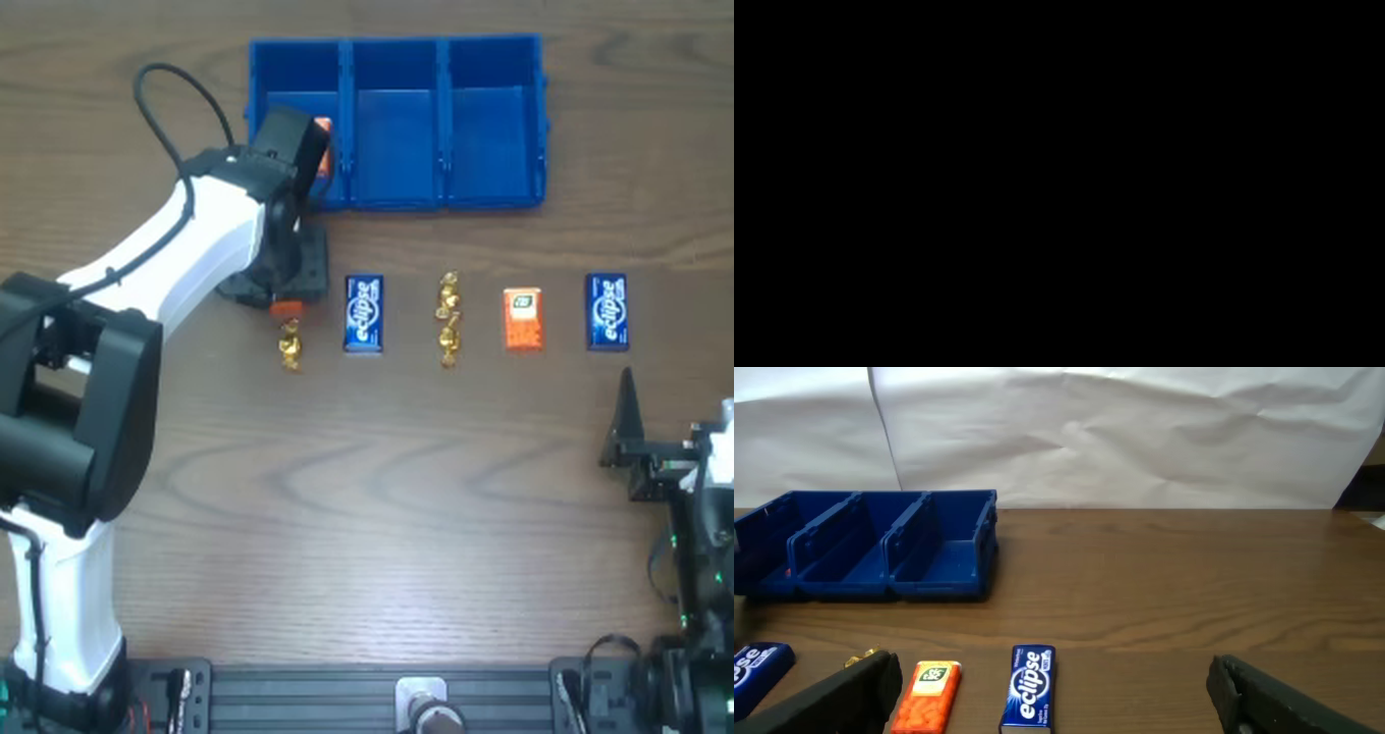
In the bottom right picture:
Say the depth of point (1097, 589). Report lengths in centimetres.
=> Its depth is about 40.8cm.
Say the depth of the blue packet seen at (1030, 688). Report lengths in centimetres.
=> Its depth is about 26.0cm.
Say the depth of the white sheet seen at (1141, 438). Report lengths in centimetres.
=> Its depth is about 55.7cm.
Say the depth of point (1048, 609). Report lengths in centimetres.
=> Its depth is about 37.7cm.
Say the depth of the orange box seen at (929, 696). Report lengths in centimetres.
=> Its depth is about 26.3cm.
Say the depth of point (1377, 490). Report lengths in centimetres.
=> Its depth is about 72.1cm.
